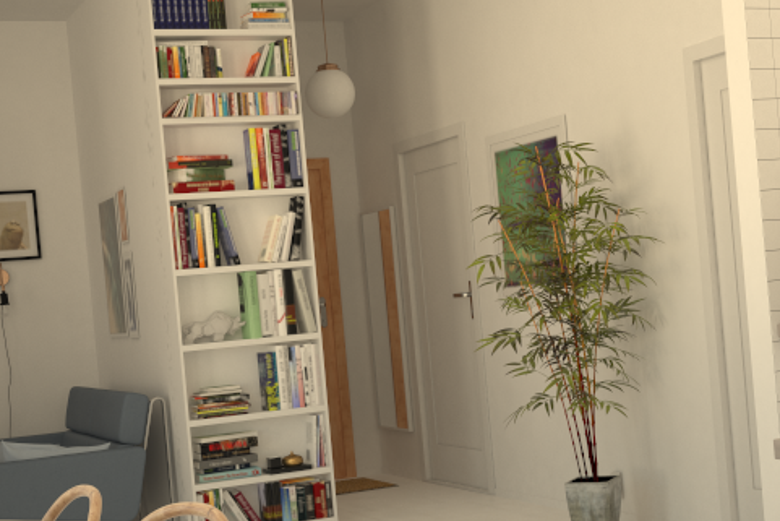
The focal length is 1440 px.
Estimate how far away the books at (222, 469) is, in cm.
694.9
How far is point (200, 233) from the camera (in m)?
6.911
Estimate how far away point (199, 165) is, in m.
6.915
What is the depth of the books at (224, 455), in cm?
693.5
